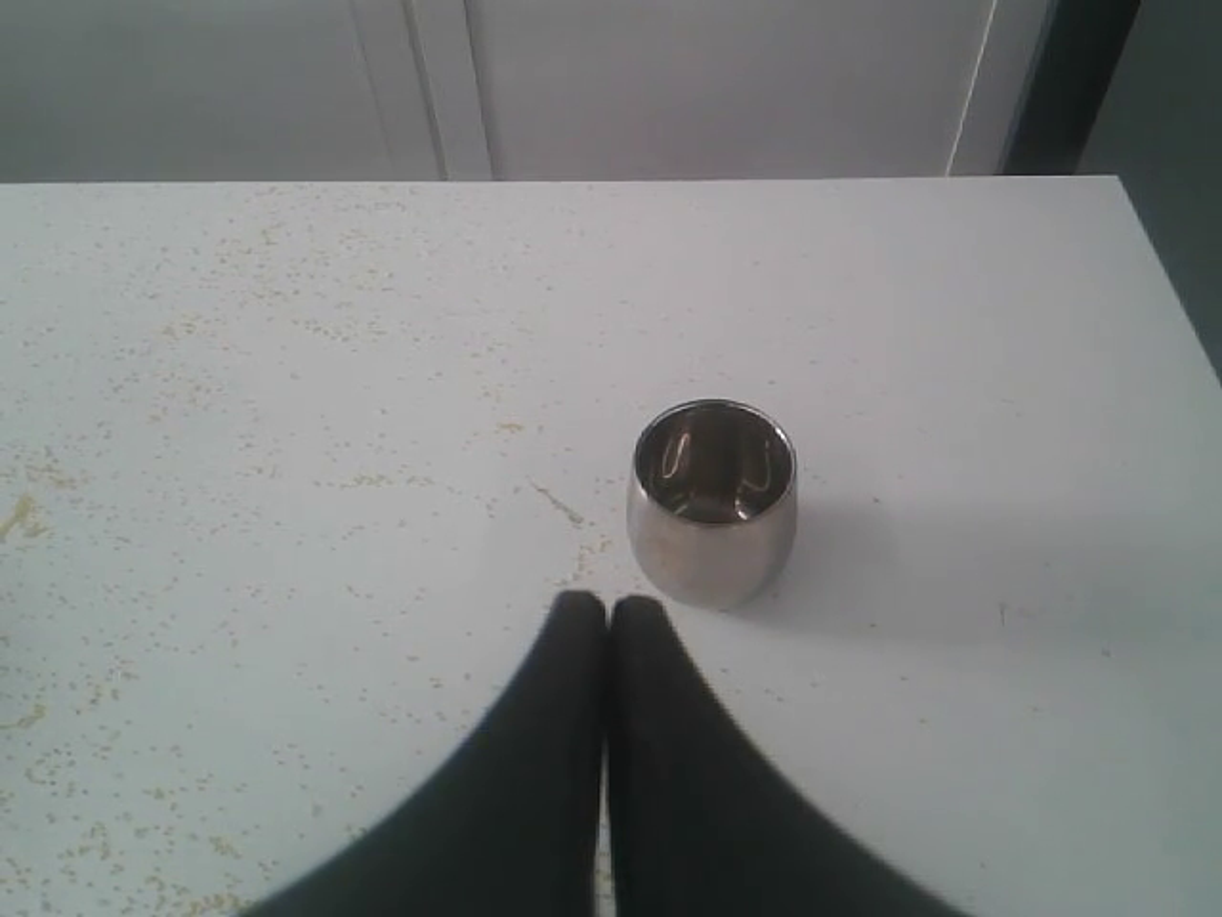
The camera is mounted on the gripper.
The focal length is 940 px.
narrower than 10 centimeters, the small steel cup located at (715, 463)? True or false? true
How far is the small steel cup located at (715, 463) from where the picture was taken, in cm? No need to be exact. about 44 centimeters
